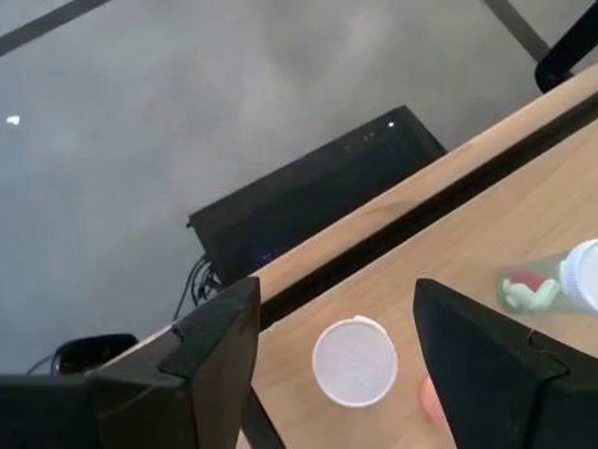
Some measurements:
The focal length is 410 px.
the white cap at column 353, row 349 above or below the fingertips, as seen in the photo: Below
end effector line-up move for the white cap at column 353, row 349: Right by 1.0 cm and down by 5.5 cm
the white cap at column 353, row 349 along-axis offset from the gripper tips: 5.2 cm
